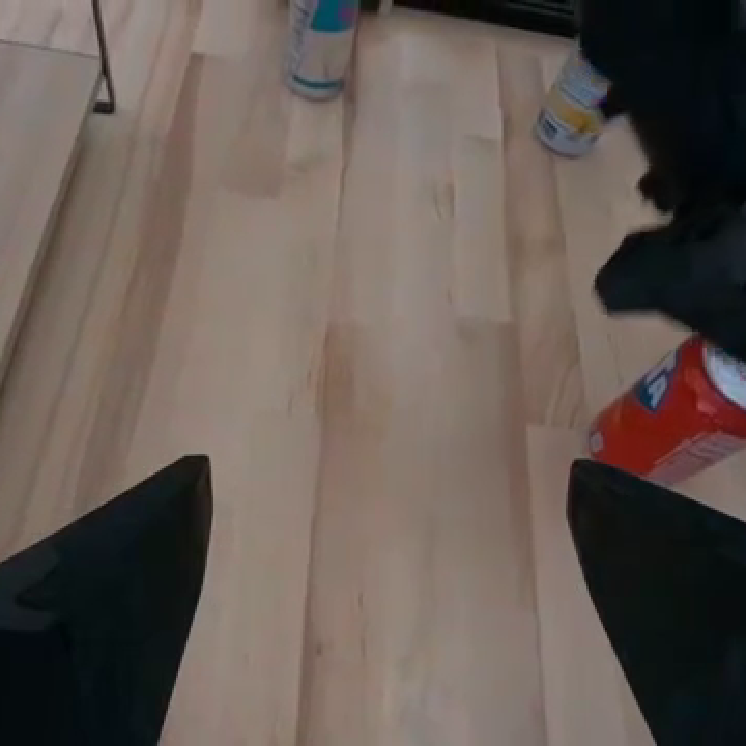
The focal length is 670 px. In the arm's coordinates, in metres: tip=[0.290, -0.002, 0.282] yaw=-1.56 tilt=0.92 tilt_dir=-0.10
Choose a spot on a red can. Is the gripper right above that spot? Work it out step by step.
Red can: pixel (691, 411)
Spot straight below the gripper: (291, 708)
Error right in the image ≈ 0.203 m
Error up in the image ≈ 0.135 m
Image right, in the arm's axes = (cos(yaw), sin(yaw)) = (cos(-1.56), sin(-1.56)) = (0.011, -1.000)
Image up, in the arm's axes = (-sin(yaw), cos(yaw)) = (1.000, 0.011)
Move = error right × image right + error up × image up = 0.203 × (0.011, -1.000) + 0.135 × (1.000, 0.011) = (0.137, -0.202) m
Goal = tip + move = (0.290, -0.002) + (0.137, -0.202) = (0.427, -0.204) m
Length of the move = √(0.137² + (-0.202)²) = 0.244 m
Lined up (within 0.02 m)? 0.244 ≥ 0.02, so no
